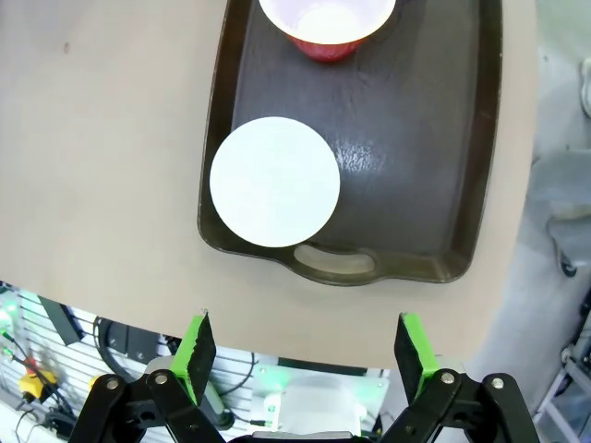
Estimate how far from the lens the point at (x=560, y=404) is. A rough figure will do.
Along the camera's viewing axis, the point at (x=560, y=404) is 1.43 m out.
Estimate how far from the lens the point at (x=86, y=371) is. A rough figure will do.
Along the camera's viewing axis, the point at (x=86, y=371) is 0.60 m out.
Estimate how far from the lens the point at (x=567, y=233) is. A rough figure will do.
Along the camera's viewing axis, the point at (x=567, y=233) is 1.10 m out.
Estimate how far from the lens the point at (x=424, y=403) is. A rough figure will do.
Along the camera's viewing axis, the point at (x=424, y=403) is 0.08 m out.
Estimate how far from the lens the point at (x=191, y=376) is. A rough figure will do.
Along the camera's viewing axis, the point at (x=191, y=376) is 0.10 m out.
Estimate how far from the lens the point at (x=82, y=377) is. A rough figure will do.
Along the camera's viewing axis, the point at (x=82, y=377) is 0.61 m out.
